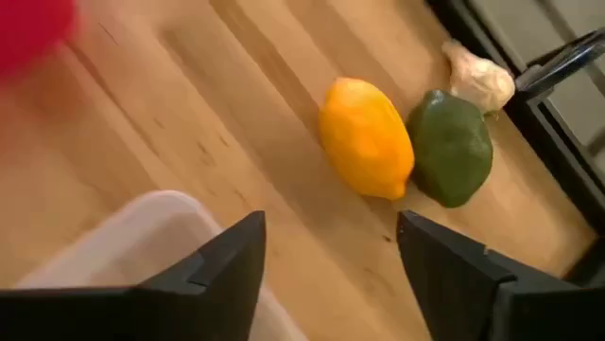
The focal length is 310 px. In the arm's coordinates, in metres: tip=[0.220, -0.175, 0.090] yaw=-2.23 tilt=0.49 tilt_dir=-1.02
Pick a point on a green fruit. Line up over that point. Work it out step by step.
Green fruit: at (446, 126)
Spot straight below the gripper: (297, 213)
Gap right in the image ≈ 0.085 m
Gap up in the image ≈ 0.053 m
Image right, in the arm's axes = (cos(yaw), sin(yaw)) = (cos(-2.23), sin(-2.23)) = (-0.612, -0.790)
Image up, in the arm's axes = (-sin(yaw), cos(yaw)) = (0.790, -0.612)
Move = gap right × image right + gap up × image up = 0.085 × (-0.612, -0.790) + 0.053 × (0.790, -0.612) = (-0.010, -0.100) m
Goal = tip + move = (0.220, -0.175) + (-0.010, -0.100) = (0.210, -0.275) m
Distance to move = √((-0.010)² + (-0.100)²) = 0.100 m
Lined up already (within 0.02 m)? 0.100 ≥ 0.02, so no
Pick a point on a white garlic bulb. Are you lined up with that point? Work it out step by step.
White garlic bulb: at (482, 83)
Spot straight below the gripper: (297, 213)
Gap right in the image ≈ 0.120 m
Gap up in the image ≈ 0.087 m
Image right, in the arm's axes = (cos(yaw), sin(yaw)) = (cos(-2.23), sin(-2.23)) = (-0.612, -0.790)
Image up, in the arm's axes = (-sin(yaw), cos(yaw)) = (0.790, -0.612)
Move = gap right × image right + gap up × image up = 0.120 × (-0.612, -0.790) + 0.087 × (0.790, -0.612) = (-0.005, -0.148) m
Goal = tip + move = (0.220, -0.175) + (-0.005, -0.148) = (0.215, -0.323) m
Distance to move = √((-0.005)² + (-0.148)²) = 0.148 m
Lined up (within 0.02 m)? 0.148 ≥ 0.02, so no
